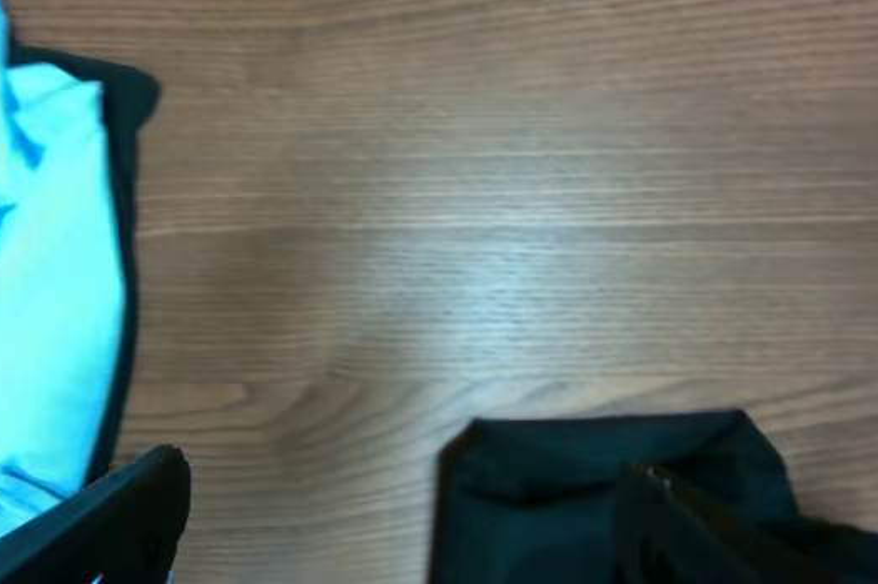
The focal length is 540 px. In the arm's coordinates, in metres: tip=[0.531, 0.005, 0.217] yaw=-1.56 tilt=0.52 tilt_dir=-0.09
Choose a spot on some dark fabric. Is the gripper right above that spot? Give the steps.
Dark fabric: pixel (529, 473)
Where the gripper would land: (381, 364)
Offset right in the image ≈ 0.085 m
Offset up in the image ≈ -0.062 m
Image right, in the arm's axes = (cos(yaw), sin(yaw)) = (cos(-1.56), sin(-1.56)) = (0.011, -1.000)
Image up, in the arm's axes = (-sin(yaw), cos(yaw)) = (1.000, 0.011)
Move = offset right × image right + offset up × image up = 0.085 × (0.011, -1.000) + (-0.062) × (1.000, 0.011) = (-0.061, -0.086) m
Target = tip + move = (0.531, 0.005) + (-0.061, -0.086) = (0.470, -0.081) m
Distance to move = √((-0.061)² + (-0.086)²) = 0.105 m
Lined up (within 0.02 m)? 0.105 ≥ 0.02, so no
